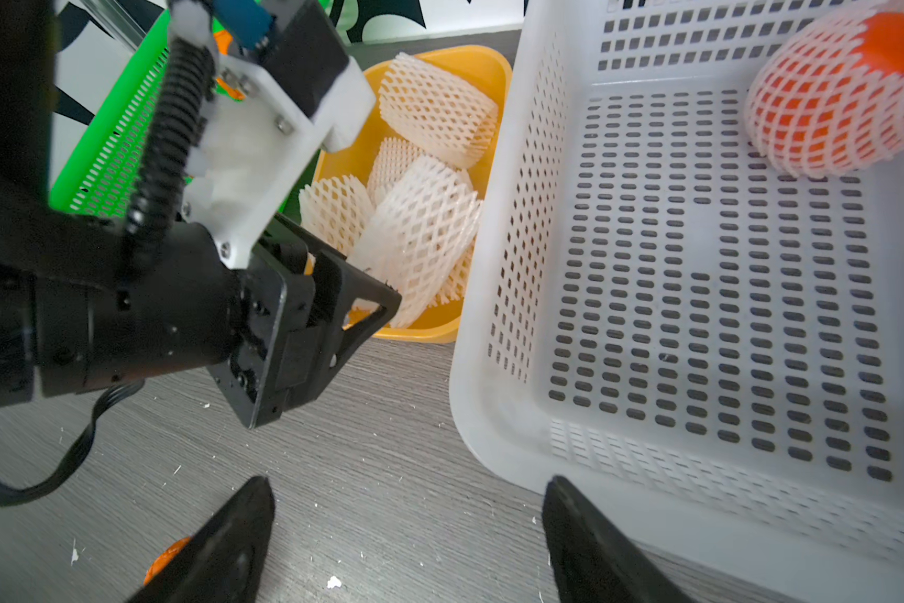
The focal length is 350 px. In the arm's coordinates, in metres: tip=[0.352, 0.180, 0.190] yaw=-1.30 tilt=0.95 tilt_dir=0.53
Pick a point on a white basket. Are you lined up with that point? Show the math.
White basket: at (690, 300)
Going straight down, the gripper lands at: (499, 478)
Gap right in the image ~ 0.139 m
Gap up in the image ~ 0.104 m
Image right, in the arm's axes = (cos(yaw), sin(yaw)) = (cos(-1.30), sin(-1.30)) = (0.267, -0.964)
Image up, in the arm's axes = (-sin(yaw), cos(yaw)) = (0.964, 0.267)
Move = gap right * image right + gap up * image up = 0.139 * (0.267, -0.964) + 0.104 * (0.964, 0.267) = (0.137, -0.106) m
Target = tip + move = (0.352, 0.180) + (0.137, -0.106) = (0.489, 0.074) m
Distance to move = sqrt(0.137**2 + (-0.106)**2) = 0.173 m
Lined up (within 0.02 m)? 0.173 >= 0.02, so no
